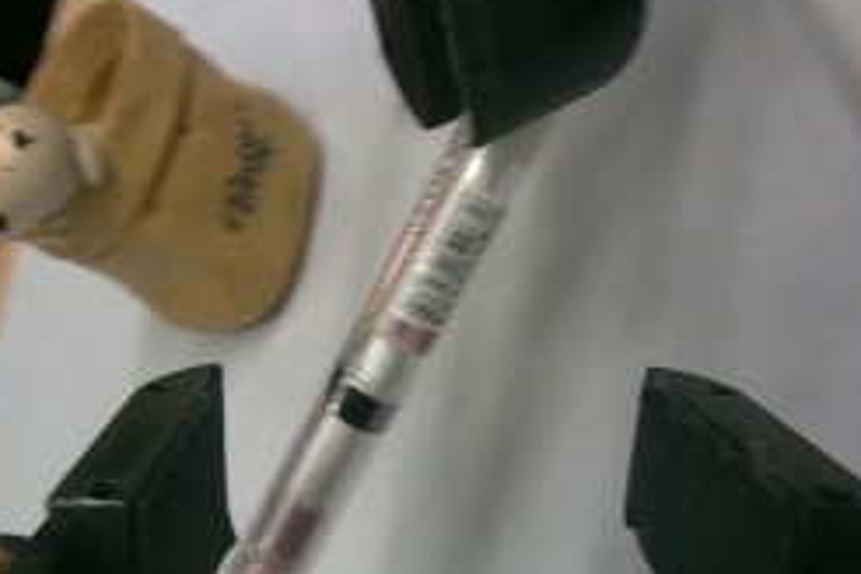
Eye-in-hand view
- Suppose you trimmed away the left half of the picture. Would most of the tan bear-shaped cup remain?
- no
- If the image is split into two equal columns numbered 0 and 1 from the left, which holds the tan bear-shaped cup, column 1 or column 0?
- column 0
